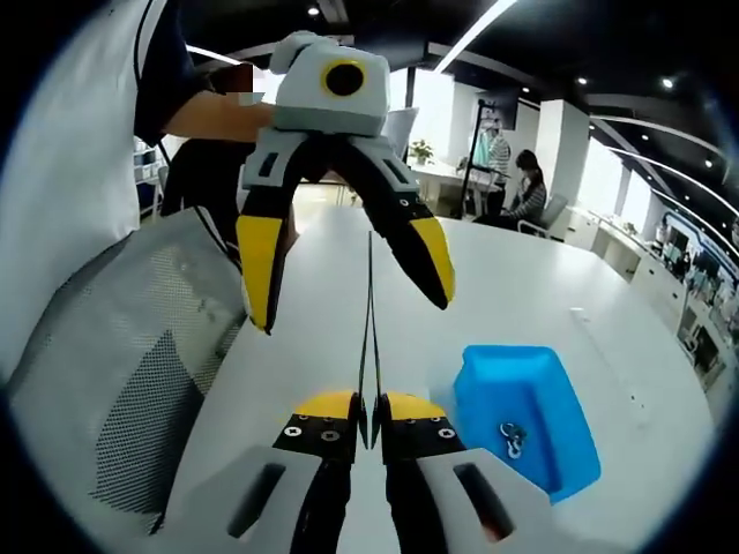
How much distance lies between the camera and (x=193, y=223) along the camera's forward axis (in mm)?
238

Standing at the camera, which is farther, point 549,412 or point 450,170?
point 450,170

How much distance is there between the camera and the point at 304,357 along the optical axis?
0.25 m

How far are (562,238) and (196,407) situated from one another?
4154 millimetres

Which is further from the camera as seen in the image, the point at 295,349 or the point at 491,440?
the point at 295,349

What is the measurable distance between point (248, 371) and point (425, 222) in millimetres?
226

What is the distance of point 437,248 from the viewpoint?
125mm

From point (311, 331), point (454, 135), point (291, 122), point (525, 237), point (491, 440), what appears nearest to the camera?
point (291, 122)

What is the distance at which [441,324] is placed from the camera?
0.32 m

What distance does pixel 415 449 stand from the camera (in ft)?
0.21

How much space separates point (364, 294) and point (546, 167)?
4204 millimetres

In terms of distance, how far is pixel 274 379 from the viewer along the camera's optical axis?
0.22m

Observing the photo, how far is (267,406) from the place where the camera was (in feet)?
0.64

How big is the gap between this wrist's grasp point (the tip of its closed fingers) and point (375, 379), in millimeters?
120

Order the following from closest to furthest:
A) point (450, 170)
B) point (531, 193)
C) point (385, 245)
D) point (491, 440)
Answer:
point (491, 440) → point (385, 245) → point (531, 193) → point (450, 170)

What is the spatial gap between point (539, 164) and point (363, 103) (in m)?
4.42

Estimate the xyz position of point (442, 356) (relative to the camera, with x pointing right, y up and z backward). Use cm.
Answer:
(8.5, -8.6, -27.3)

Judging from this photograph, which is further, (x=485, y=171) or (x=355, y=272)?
(x=485, y=171)

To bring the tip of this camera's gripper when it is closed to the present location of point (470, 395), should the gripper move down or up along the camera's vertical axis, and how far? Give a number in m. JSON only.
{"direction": "down", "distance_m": 0.036}

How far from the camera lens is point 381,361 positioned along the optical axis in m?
0.26

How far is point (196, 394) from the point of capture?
0.20 m

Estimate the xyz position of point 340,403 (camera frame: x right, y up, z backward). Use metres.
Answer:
(-0.013, -0.051, -0.095)

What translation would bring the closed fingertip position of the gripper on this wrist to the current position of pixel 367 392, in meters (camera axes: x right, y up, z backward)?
(-0.008, -0.046, -0.098)

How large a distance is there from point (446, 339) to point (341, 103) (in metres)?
0.28

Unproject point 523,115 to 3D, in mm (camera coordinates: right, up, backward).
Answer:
(2669, 2946, -2876)

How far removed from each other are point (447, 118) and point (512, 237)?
12.159 ft

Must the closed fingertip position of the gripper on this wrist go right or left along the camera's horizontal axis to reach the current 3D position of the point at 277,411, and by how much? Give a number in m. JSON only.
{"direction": "left", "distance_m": 0.091}
